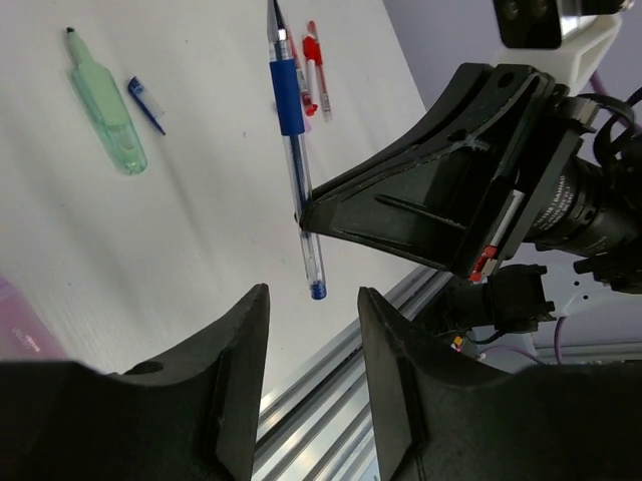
Question: Along the viewing direction, how far away is the spot at pixel (144,262) (mm)? A rough figure will do.
Answer: 290 millimetres

Question: Along the viewing direction, how far away is the spot at pixel (374,137) (mm)? A rough figure will do.
Answer: 581 millimetres

Question: Along the viewing direction, how far away is the spot at pixel (325,303) (mm)? A rough figure will do.
Answer: 420 millimetres

Question: Along the viewing direction, how far away is the spot at pixel (229,369) (mm)? A rough figure will do.
Answer: 78 millimetres

Question: Along the viewing direction, how far away is the spot at pixel (462,213) (mm)? A rough figure will do.
Answer: 193 millimetres

Question: Along the viewing direction, how far away is the spot at pixel (539,306) (mm)? A rough figure will do.
Answer: 480 millimetres

Question: What is the depth value of the spot at pixel (448,360) (mm)? A rough figure will do.
Answer: 77 millimetres

Question: Between the spot at pixel (325,303) and the spot at pixel (539,306), what's the distance (mm)? A rough figure will do.
Answer: 272 millimetres

